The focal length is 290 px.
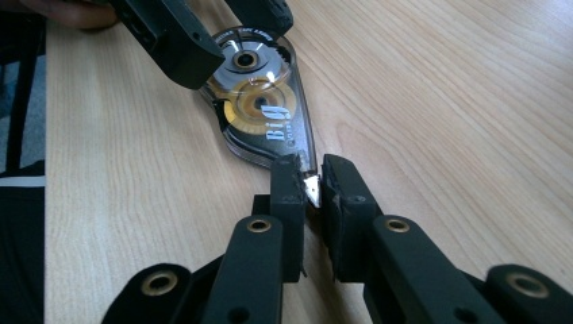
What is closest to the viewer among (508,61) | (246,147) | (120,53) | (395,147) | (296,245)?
(296,245)

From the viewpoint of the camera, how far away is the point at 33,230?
7.27 inches

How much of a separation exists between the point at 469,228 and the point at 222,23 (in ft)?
0.553

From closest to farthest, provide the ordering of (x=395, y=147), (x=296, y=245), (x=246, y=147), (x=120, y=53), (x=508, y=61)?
(x=296, y=245)
(x=246, y=147)
(x=395, y=147)
(x=508, y=61)
(x=120, y=53)

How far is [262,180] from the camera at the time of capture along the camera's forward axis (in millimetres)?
113

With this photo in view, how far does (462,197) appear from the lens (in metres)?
0.111

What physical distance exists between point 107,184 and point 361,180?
10.4 cm

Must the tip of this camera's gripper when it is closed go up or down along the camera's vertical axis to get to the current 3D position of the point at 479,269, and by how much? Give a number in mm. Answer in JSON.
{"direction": "down", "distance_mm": 29}

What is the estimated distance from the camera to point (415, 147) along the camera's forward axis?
12.4cm

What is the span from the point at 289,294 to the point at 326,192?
0.038 m

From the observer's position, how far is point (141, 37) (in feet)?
0.344

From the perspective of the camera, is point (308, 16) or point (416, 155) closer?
point (416, 155)

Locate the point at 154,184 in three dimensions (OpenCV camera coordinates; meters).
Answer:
(-0.054, 0.009, 0.121)

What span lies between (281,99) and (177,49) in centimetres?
4.0

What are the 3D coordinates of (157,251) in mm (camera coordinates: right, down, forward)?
(-47, 33, 106)

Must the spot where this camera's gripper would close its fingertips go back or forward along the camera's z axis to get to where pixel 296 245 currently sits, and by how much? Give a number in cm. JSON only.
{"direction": "back", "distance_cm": 4.1}

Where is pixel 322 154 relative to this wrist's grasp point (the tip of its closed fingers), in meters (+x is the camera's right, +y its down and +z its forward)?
(0.007, -0.010, 0.012)

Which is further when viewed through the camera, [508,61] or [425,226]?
[508,61]

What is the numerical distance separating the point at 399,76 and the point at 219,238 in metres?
0.116

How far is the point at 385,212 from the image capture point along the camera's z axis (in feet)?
0.359

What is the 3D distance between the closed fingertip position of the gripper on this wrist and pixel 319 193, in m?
0.021

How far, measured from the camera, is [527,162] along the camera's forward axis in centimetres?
11.8

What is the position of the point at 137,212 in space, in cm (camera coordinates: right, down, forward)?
(-5.8, 2.0, 11.5)

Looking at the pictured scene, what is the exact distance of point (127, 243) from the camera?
10.8cm

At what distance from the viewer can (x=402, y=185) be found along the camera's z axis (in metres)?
0.115

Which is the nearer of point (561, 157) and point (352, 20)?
point (561, 157)

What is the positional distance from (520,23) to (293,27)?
0.424 feet
